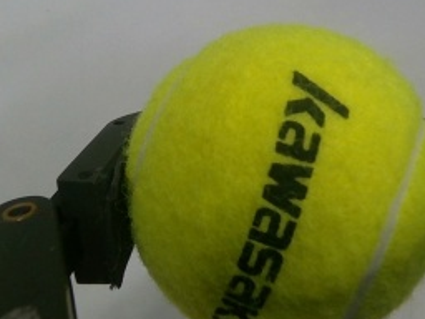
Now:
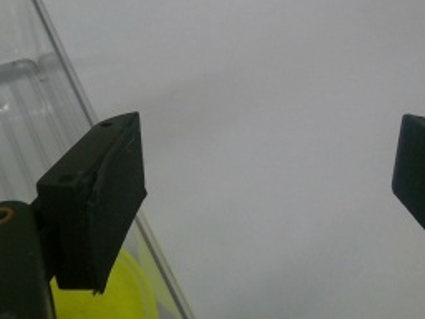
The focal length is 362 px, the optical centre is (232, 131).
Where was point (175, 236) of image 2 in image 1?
hidden
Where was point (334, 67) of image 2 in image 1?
hidden
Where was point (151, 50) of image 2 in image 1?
[17, 93]
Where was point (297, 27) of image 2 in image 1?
[195, 23]
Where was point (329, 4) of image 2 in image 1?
out of view
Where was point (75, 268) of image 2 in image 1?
on the gripper
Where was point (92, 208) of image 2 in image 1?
on the gripper
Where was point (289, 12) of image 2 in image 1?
[184, 7]
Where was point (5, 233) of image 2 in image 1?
on the gripper
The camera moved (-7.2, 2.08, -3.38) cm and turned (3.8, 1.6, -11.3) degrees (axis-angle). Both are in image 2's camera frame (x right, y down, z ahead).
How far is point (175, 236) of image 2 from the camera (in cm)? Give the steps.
In image 1: hidden, so can't triangulate
Depth ≈ 19.7 cm
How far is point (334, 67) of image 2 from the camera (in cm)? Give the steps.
In image 1: hidden, so can't triangulate
Depth ≈ 28.5 cm
